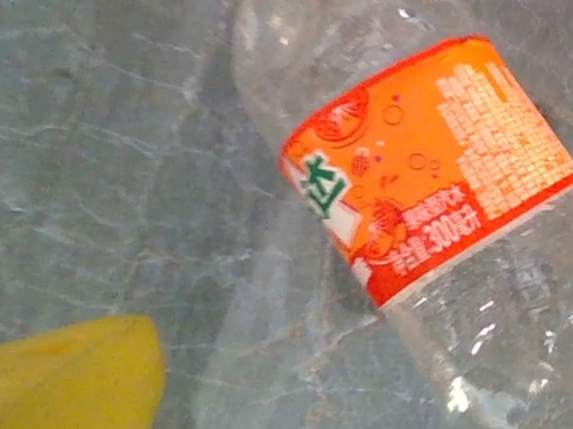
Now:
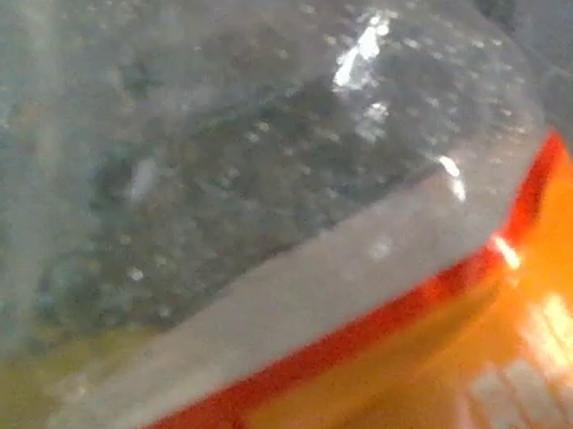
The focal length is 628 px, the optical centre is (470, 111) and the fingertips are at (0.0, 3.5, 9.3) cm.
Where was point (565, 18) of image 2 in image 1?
[516, 21]
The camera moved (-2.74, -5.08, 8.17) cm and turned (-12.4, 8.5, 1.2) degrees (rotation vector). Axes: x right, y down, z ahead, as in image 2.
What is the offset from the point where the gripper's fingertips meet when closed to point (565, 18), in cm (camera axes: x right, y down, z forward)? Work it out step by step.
Same point in image 1: (516, 21)
Lens distortion: small
Without the rotation = (516, 21) rotated by (12.4, -8.5, -1.2) degrees = (419, -125)
Shift in x = 419 - 565 = -146 px
Pixels from centre = 419 - 470 = -51 px
Depth = (focal length × move right - pixels from centre × move ahead) / shift = (628 × (-2.74) - (-51) × 8.17) / (-146) = (-1720.72 - (-416.67)) / (-146) = -1304.05 / (-146) = 8.9 cm
Right of the camera = (x - centre x) × depth / focal length = (565 - 470) × 8.9 / 628 = 1.3 cm
Down from the camera = (y - centre y) × depth / focal length = (18 - 111) × 8.9 / 628 = -1.3 cm
Offset = (right, down, depth) - fingertips = (1.3, -1.3, 8.9) - (0.0, 3.5, 9.3) = (1.3, -4.8, -0.4) cm
Would the fingertips close on that exact spot? no
